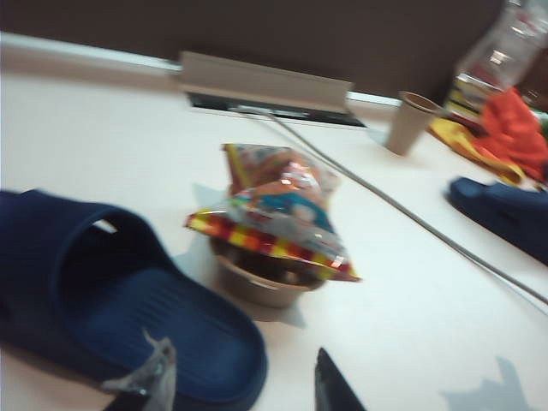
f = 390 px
Q: Suppose the picture is mirrored top-to-bottom. Is the blue slipper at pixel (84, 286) then to the right or left of the plastic packet at pixel (272, 216)?
A: Left.
Q: Suppose the camera were aimed squarely at the blue slipper. Which way, left or right, should it pan to center the plastic packet at pixel (272, 216)?
A: Right.
